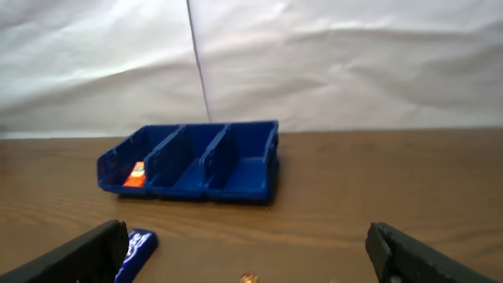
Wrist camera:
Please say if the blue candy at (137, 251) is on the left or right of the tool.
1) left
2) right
1)
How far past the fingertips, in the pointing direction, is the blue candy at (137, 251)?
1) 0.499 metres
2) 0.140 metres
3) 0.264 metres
2)
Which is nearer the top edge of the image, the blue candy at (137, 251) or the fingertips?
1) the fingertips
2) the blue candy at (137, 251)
1)
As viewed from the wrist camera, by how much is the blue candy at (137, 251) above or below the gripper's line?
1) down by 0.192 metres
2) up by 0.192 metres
1)
